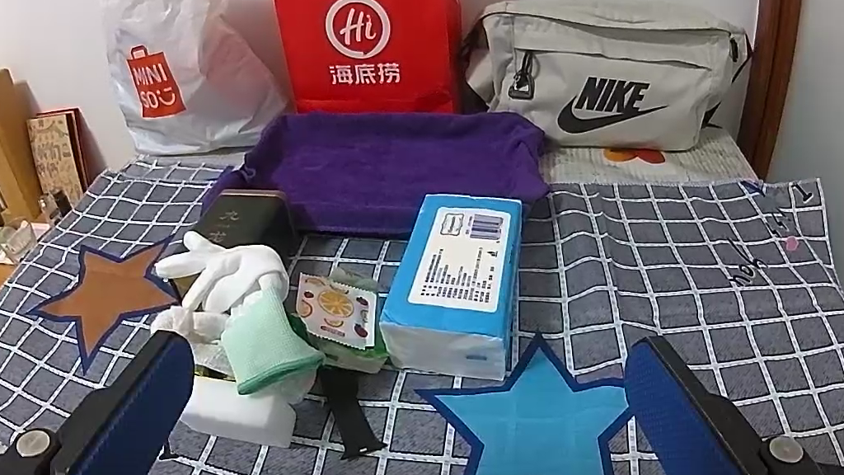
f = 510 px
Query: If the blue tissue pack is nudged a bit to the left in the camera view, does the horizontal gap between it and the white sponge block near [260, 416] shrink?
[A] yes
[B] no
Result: A
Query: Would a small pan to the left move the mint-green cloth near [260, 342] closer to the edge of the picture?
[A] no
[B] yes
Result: A
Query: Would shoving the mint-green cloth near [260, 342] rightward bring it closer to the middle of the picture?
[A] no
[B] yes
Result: B
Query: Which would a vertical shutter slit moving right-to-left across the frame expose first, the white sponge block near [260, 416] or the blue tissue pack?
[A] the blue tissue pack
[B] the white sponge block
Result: A
